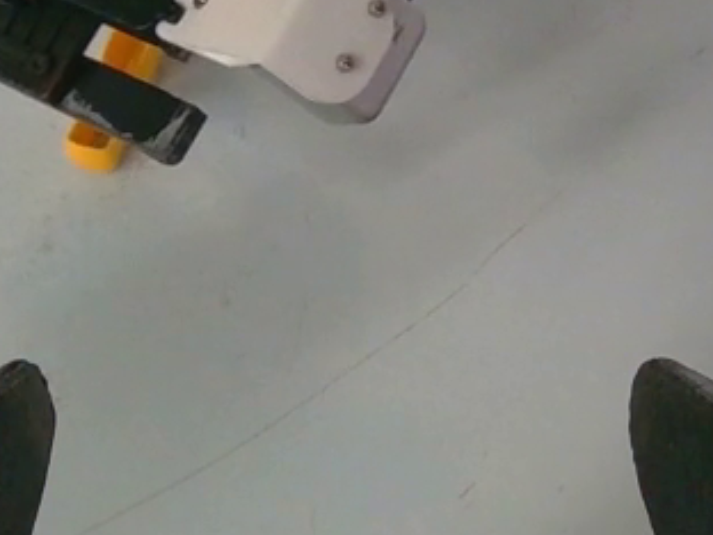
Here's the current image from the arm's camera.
- camera range to pixel (26, 261) (inches): 16
- camera range to pixel (270, 264) (inches): 17
- pixel (300, 149) camera depth (inches): 18
- pixel (97, 458) observed depth (inches): 15
- nearer of pixel (30, 3) and pixel (382, 181): pixel (30, 3)
- range to pixel (485, 328) (inches): 17
- estimated 3D distance, pixel (30, 3) to pixel (300, 149) (inches): 6
